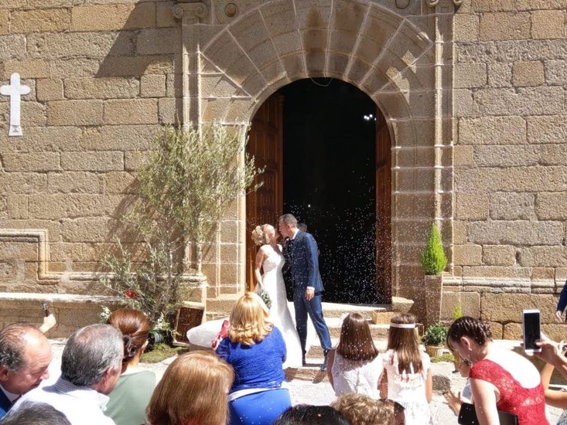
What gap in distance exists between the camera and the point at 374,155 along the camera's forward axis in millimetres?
12647

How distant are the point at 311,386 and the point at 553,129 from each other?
12.4 ft

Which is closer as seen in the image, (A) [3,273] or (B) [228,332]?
(B) [228,332]

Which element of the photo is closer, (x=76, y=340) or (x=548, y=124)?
(x=76, y=340)

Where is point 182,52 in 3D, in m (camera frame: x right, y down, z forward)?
(-1.16, -1.85, 8.19)

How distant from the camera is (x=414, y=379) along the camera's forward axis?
12.6 feet

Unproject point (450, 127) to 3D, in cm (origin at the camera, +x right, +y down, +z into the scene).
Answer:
(185, -94, 769)

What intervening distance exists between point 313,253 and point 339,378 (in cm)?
289

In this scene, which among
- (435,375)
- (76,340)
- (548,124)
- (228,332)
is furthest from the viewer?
(548,124)

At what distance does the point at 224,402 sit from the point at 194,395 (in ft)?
0.40

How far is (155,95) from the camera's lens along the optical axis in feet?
27.2

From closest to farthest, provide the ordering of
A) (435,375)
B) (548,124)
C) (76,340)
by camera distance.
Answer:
(76,340)
(435,375)
(548,124)

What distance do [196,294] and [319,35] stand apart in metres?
3.31

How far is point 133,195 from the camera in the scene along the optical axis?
8.36 metres

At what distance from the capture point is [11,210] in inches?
344

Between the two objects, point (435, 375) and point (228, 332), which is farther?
point (435, 375)

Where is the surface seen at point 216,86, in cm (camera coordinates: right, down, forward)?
(-77, -147, 821)

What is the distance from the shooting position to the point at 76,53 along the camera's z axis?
8.52m

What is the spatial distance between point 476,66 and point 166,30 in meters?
3.59

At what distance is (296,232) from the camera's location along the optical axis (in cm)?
699

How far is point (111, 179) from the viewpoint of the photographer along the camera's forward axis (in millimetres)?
8425

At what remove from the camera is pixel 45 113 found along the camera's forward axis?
8631mm

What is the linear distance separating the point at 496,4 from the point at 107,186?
4.91 meters
